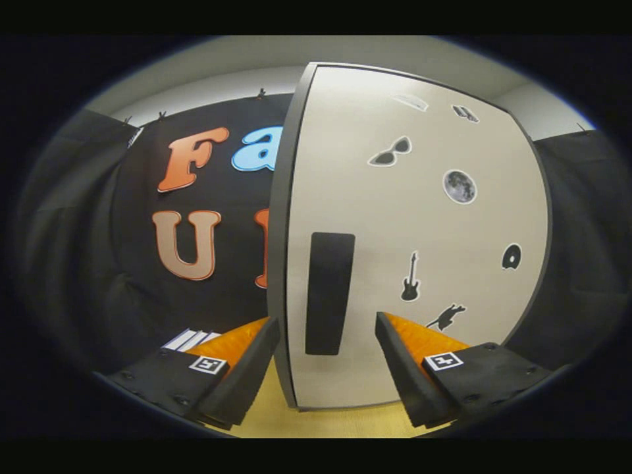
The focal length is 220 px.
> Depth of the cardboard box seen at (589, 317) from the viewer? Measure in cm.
no cardboard box in view
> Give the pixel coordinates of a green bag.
not in frame
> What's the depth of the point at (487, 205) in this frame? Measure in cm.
18.2
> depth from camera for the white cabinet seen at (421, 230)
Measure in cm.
18.4
